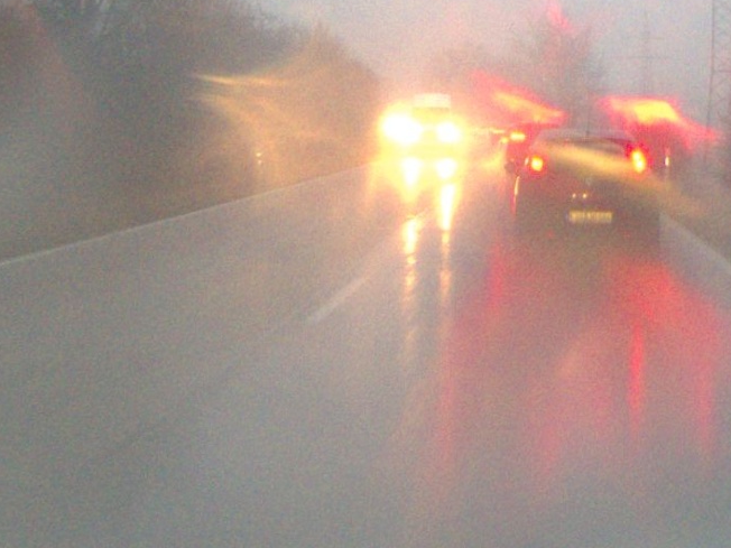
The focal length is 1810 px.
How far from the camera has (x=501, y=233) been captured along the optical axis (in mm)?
19598

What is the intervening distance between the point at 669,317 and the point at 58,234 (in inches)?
349

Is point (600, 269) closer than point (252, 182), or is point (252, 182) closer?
point (600, 269)

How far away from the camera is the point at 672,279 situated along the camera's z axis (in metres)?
19.4

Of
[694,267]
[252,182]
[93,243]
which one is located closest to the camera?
[694,267]

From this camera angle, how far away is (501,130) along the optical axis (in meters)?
47.8

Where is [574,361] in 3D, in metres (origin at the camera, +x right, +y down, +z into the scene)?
(2.24, 0.90, 19.45)

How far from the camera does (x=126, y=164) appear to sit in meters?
56.5

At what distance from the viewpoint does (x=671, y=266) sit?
1925 centimetres

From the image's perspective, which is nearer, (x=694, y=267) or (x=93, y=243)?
(x=694, y=267)

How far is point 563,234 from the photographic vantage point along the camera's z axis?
19.5 metres

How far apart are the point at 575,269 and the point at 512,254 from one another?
2.32ft

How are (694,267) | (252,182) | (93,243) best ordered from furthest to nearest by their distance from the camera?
1. (252,182)
2. (93,243)
3. (694,267)

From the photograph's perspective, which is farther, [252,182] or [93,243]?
[252,182]

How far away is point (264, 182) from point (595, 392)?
77.2 ft

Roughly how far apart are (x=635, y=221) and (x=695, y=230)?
69 centimetres

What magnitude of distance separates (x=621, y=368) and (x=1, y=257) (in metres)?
6.90

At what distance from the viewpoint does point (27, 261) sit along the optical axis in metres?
20.5

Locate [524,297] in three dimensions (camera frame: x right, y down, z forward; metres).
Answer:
(1.71, 0.24, 19.51)

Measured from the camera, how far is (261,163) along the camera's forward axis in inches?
1666

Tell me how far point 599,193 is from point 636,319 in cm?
136

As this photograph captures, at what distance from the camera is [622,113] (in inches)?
761

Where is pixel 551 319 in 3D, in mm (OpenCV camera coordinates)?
(1987, 480, 19465)
